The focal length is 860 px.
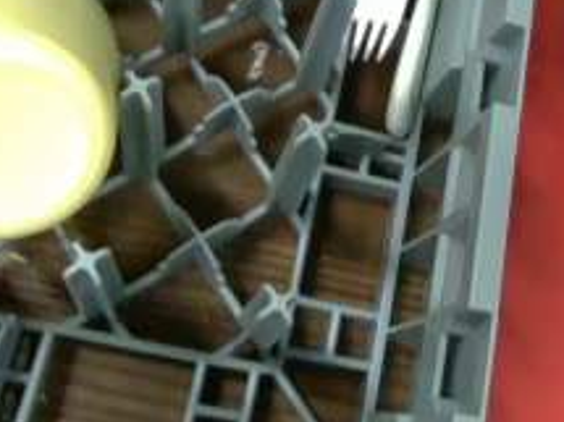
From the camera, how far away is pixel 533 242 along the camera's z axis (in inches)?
13.96

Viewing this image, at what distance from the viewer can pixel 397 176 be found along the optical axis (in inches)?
13.68

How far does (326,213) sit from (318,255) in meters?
0.017

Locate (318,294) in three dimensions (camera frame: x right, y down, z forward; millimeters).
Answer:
(16, 32, 335)

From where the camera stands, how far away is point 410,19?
0.339 meters

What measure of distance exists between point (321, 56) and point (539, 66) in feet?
0.392

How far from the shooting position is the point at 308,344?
1.066ft

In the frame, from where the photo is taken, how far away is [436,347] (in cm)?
26.5

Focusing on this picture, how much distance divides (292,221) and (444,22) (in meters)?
0.101

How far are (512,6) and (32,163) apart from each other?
0.502ft

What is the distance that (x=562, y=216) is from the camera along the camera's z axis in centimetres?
35.9

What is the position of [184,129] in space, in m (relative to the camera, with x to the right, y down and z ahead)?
(-0.036, -0.032, 0.345)

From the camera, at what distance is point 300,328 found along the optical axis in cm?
32.6

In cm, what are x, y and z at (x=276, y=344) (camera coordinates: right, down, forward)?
(0.0, 4.8, 31.7)

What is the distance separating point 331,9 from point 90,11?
0.244ft

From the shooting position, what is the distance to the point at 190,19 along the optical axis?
312 mm

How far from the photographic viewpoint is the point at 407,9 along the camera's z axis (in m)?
0.341
